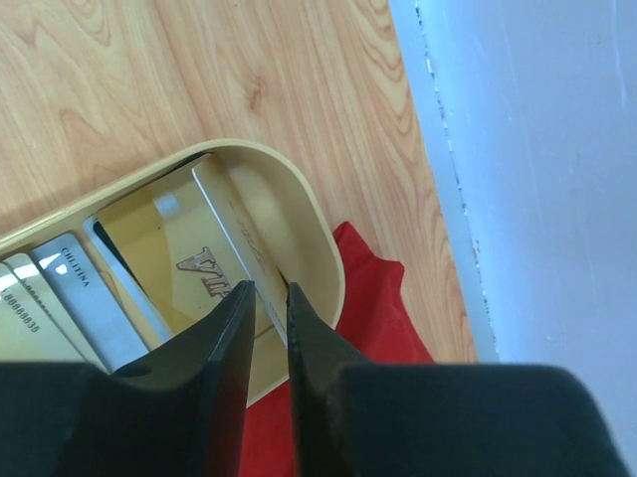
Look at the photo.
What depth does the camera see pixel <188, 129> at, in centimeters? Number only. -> 18.7
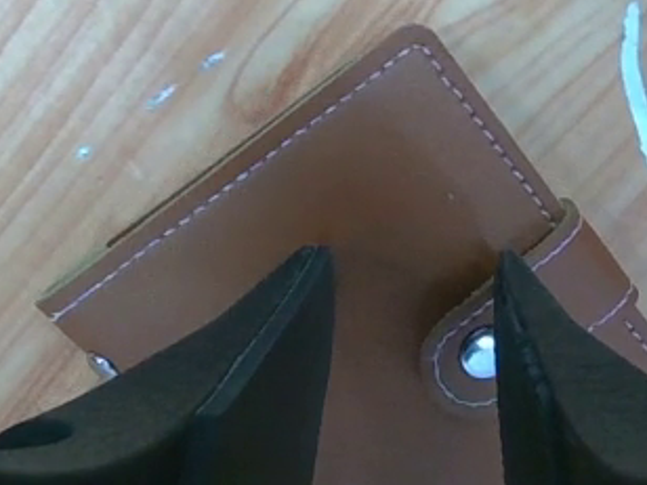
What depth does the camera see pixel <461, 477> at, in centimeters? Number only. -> 17.1
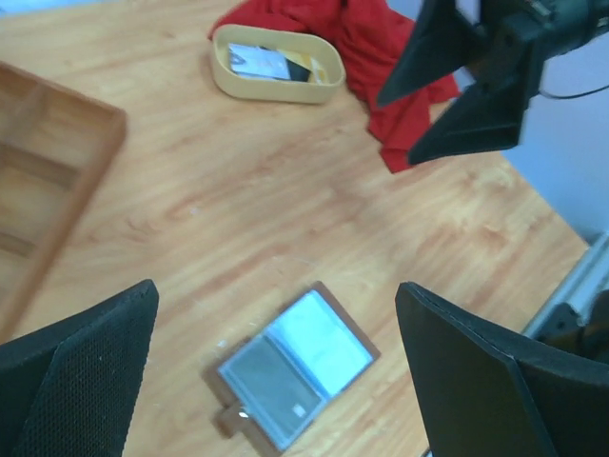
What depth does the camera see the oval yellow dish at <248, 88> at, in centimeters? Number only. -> 55.6
